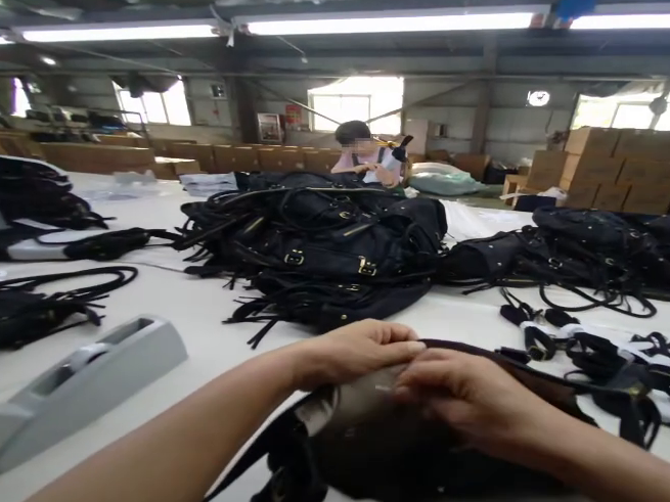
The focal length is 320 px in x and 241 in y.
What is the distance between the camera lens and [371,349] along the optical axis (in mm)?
282

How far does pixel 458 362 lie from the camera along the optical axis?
24.0cm

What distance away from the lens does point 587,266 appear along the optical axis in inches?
29.69

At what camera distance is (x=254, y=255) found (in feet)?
2.500

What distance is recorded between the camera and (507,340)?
1.807ft

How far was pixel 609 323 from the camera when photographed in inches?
23.07

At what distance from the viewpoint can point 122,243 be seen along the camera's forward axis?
3.592 feet

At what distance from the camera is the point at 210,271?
0.898 meters
